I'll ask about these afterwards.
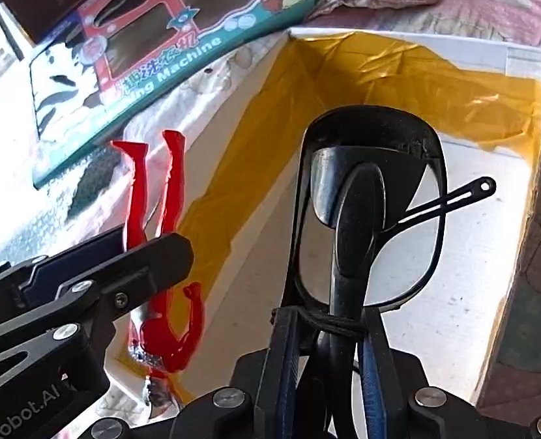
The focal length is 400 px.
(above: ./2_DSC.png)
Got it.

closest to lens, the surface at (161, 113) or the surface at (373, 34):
The surface at (373, 34)
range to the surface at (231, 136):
318 mm
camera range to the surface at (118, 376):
220 mm
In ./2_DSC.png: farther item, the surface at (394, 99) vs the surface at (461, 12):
The surface at (461, 12)
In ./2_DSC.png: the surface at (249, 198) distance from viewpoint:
354 mm
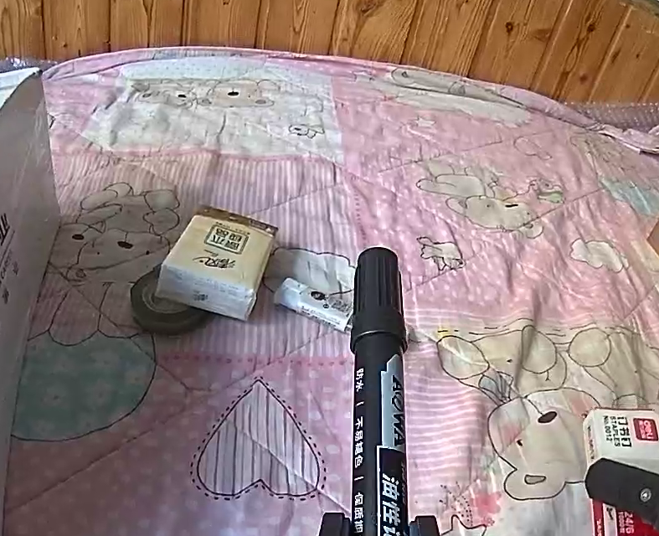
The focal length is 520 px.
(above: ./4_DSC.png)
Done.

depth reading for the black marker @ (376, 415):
125 mm
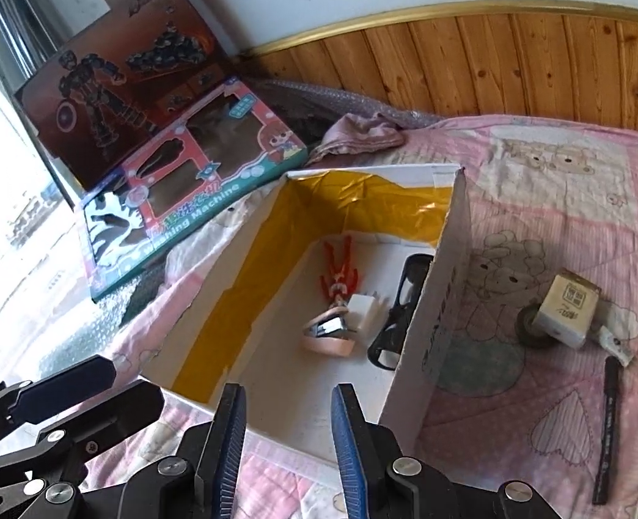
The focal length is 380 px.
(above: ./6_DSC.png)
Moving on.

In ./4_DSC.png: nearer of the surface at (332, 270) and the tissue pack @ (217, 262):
The tissue pack @ (217, 262)
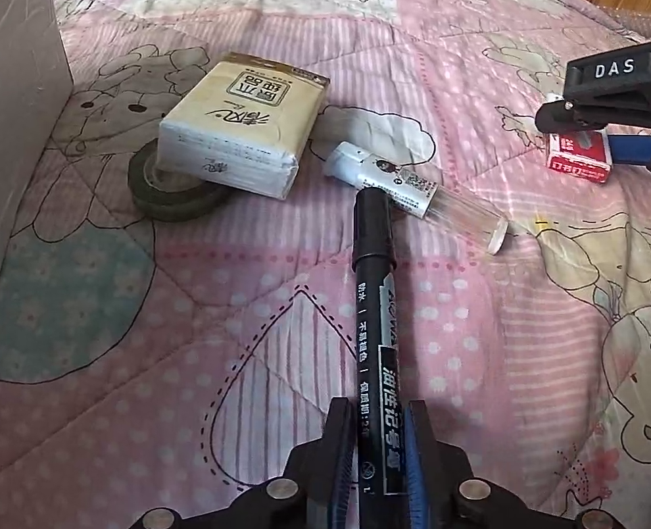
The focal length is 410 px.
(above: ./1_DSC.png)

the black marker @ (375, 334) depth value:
127 mm
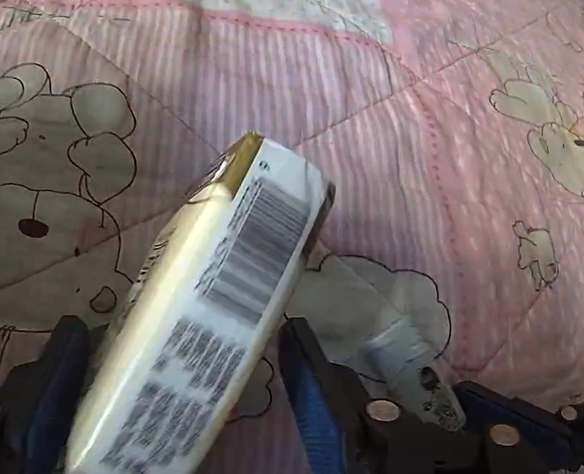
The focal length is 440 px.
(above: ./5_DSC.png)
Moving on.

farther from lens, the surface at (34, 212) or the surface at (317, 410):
The surface at (34, 212)
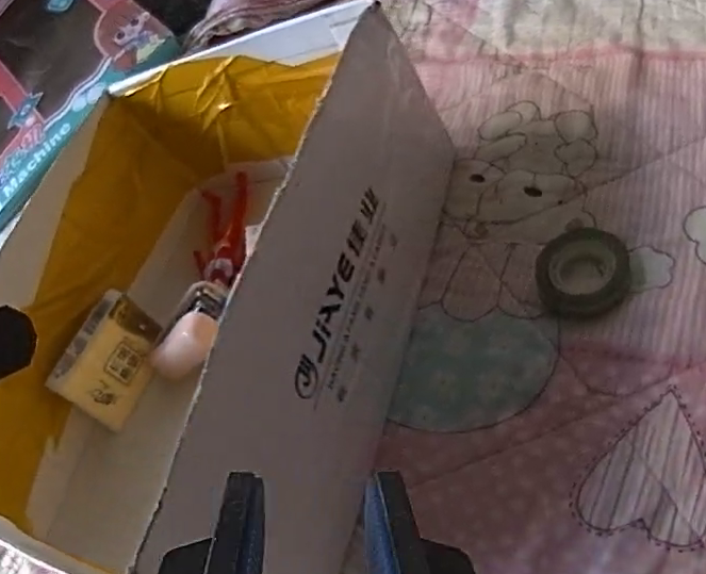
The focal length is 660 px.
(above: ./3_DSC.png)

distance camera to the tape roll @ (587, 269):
317 mm
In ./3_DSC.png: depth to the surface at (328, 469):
273 mm
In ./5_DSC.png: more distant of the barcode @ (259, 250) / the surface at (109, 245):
The surface at (109, 245)
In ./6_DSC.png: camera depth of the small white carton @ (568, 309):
296 mm
